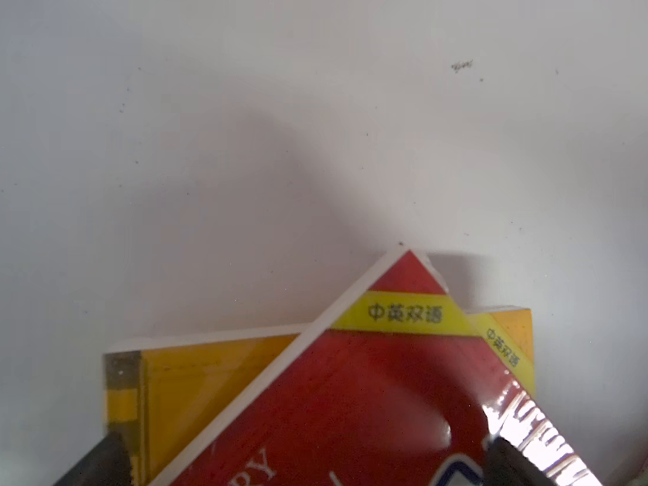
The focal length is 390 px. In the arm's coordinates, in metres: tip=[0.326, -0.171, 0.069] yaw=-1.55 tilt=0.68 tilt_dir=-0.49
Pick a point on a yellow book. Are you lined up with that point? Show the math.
Yellow book: at (199, 387)
Where the gripper would land if lowered vertically: (296, 440)
Offset right in the picture ≈ -0.023 m
Offset up in the picture ≈ 0.011 m
Picture right, in the arm's axes = (cos(yaw), sin(yaw)) = (cos(-1.55), sin(-1.55)) = (0.021, -1.000)
Picture up, in the arm's axes = (-sin(yaw), cos(yaw)) = (1.000, 0.021)
Move = offset right × picture right + offset up × picture up = -0.023 × (0.021, -1.000) + 0.011 × (1.000, 0.021) = (0.011, 0.023) m
Target = tip + move = (0.326, -0.171) + (0.011, 0.023) = (0.337, -0.148) m
Length of the move = √(0.011² + 0.023²) = 0.025 m
Lined up (within 0.02 m)? 0.025 ≥ 0.02, so no
